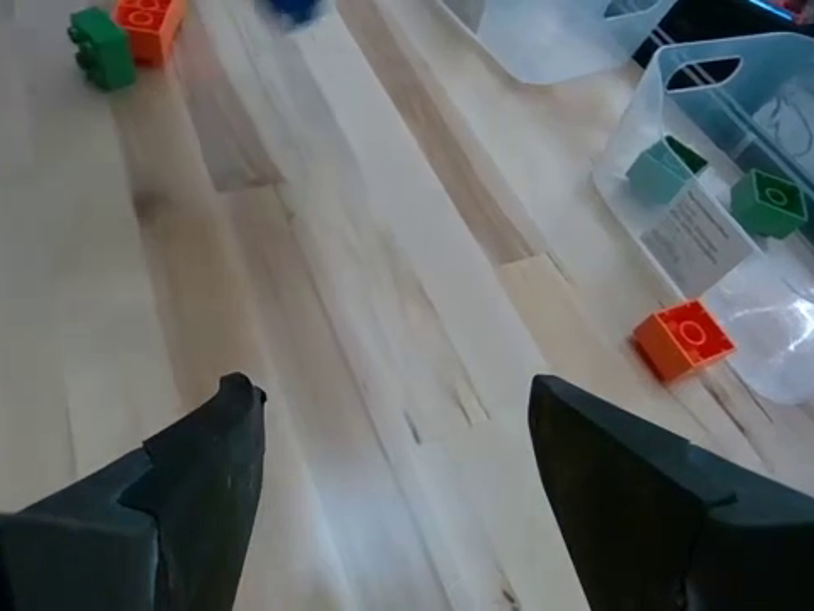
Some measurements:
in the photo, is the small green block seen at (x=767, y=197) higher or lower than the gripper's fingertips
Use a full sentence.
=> In the photo, the small green block seen at (x=767, y=197) appears higher than the gripper's fingertips.
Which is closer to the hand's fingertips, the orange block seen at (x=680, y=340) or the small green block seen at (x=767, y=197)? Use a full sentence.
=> Of the orange block seen at (x=680, y=340) and the small green block seen at (x=767, y=197), the one the claw is nearest to is the orange block.
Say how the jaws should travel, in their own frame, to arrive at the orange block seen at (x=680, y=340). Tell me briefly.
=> You'd move 15.8 cm right, 5.5 cm down and 15.6 cm forward.
